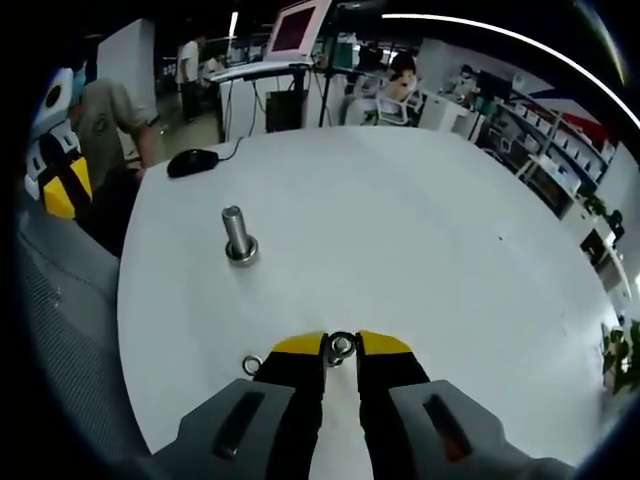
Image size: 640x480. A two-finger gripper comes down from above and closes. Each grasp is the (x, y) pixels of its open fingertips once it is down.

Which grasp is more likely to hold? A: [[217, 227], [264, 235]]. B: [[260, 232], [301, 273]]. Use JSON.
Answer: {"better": "A", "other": "misses"}

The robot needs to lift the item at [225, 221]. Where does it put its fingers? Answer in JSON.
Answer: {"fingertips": [[219, 242], [256, 230]]}

